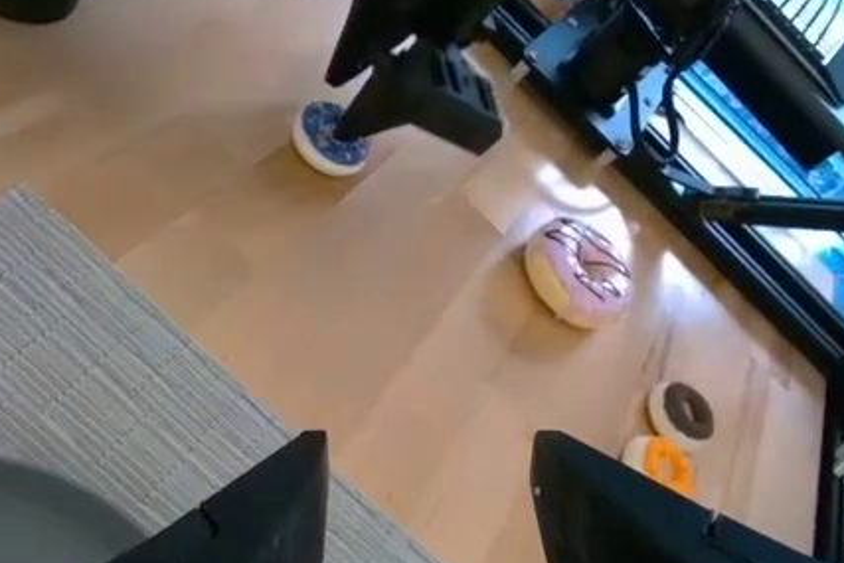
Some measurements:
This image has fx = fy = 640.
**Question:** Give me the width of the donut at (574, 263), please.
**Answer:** 8.0 centimetres

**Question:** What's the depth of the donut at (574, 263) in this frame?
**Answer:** 42.7 centimetres

